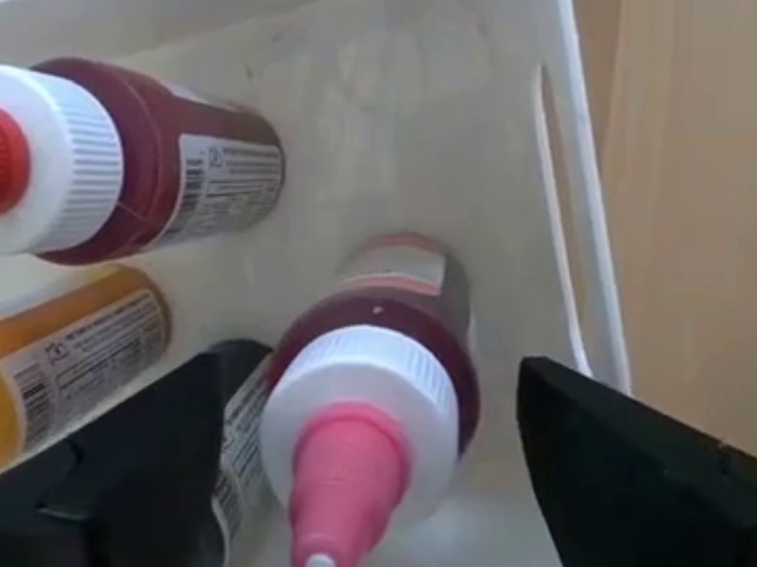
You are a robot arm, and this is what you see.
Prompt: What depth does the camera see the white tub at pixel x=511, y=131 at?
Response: 17.2 cm

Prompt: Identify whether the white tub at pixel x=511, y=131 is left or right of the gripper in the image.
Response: Right

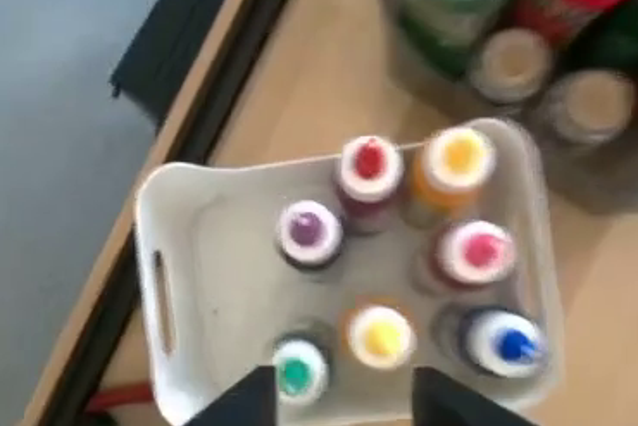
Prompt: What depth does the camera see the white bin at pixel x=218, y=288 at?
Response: 34.8 cm

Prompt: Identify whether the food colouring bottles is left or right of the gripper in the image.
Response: Right

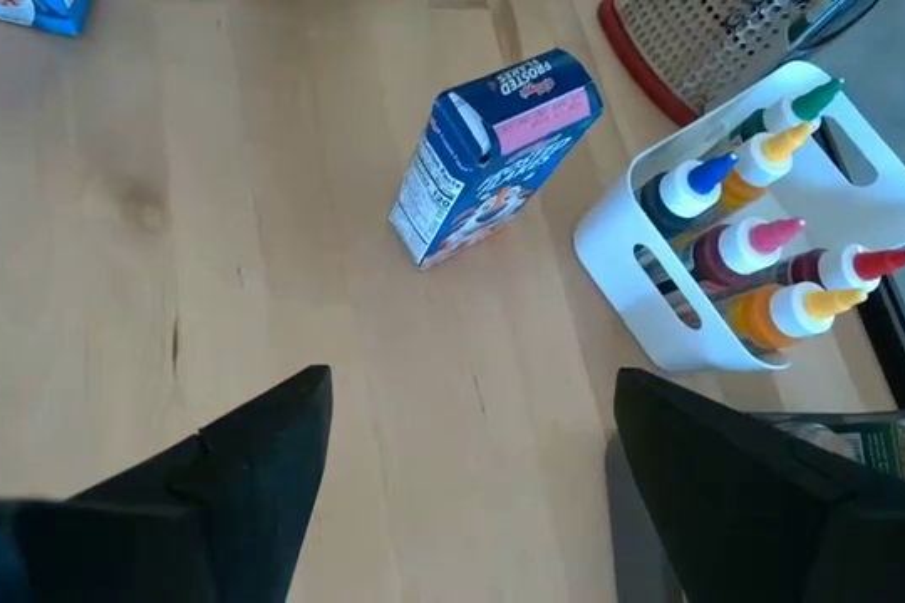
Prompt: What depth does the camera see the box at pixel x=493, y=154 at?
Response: 22.8 cm

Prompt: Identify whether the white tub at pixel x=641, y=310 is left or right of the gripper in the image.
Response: Right

